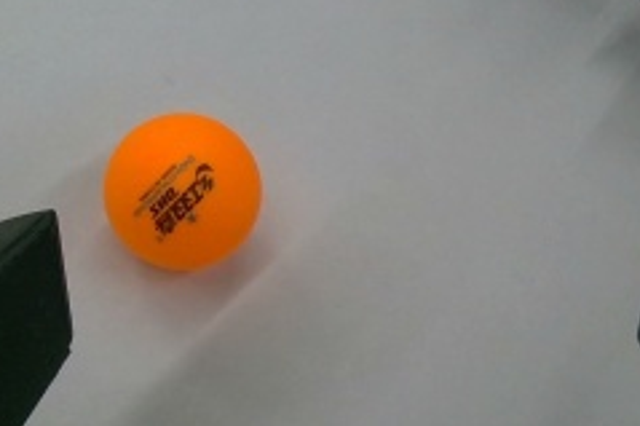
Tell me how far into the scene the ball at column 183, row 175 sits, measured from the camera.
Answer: 131 mm
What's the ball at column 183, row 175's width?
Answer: 38 mm
